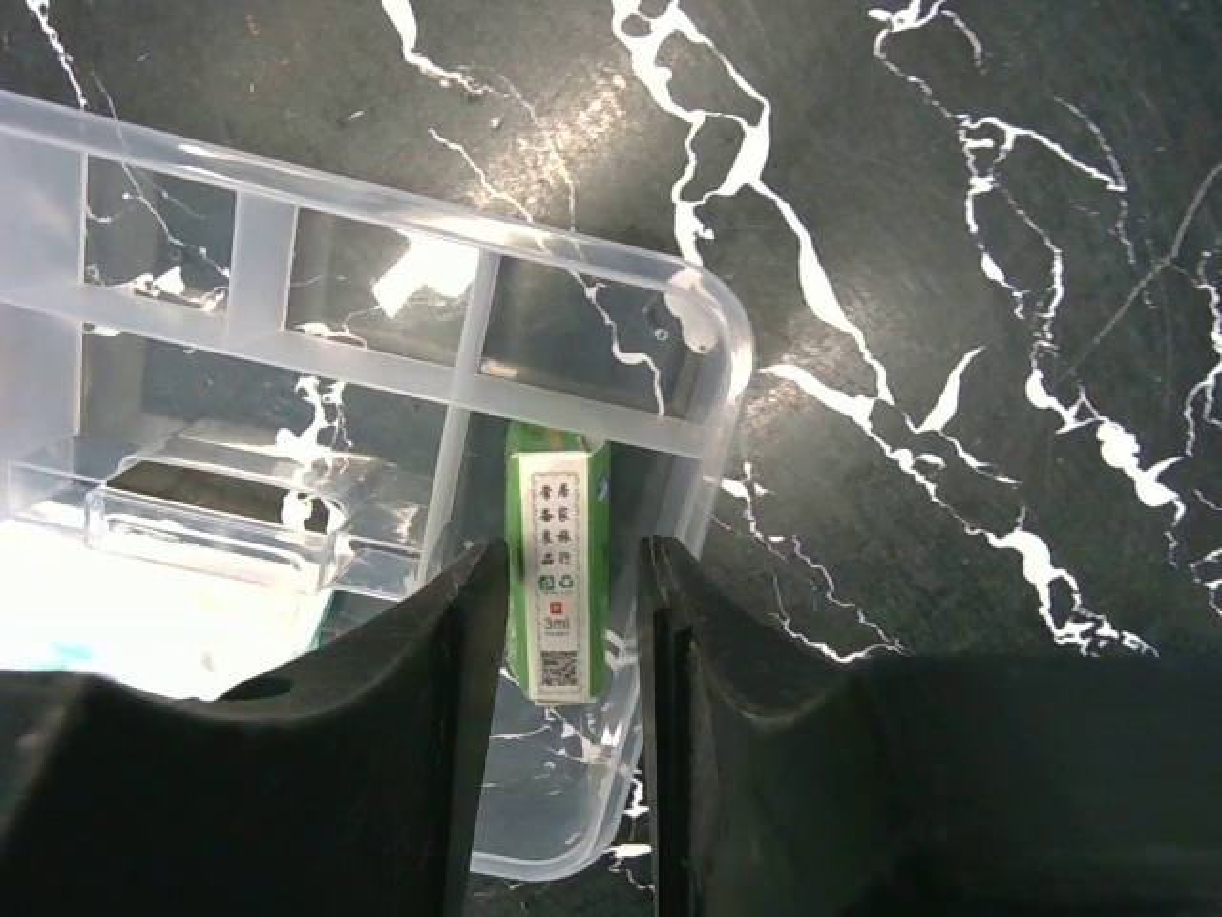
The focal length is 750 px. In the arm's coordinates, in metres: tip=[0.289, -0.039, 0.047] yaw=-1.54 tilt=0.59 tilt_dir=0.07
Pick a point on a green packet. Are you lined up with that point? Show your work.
Green packet: at (558, 478)
Where the gripper would land: (572, 541)
Gap right in the picture ≈ -0.003 m
Gap up in the picture ≈ 0.013 m
Picture right, in the arm's axes = (cos(yaw), sin(yaw)) = (cos(-1.54), sin(-1.54)) = (0.031, -1.000)
Picture up, in the arm's axes = (-sin(yaw), cos(yaw)) = (1.000, 0.031)
Move = gap right × picture right + gap up × picture up = -0.003 × (0.031, -1.000) + 0.013 × (1.000, 0.031) = (0.013, 0.003) m
Goal = tip + move = (0.289, -0.039) + (0.013, 0.003) = (0.302, -0.036) m
Distance to move = √(0.013² + 0.003²) = 0.013 m
Lined up (within 0.02 m)? 0.013 < 0.02, so yes
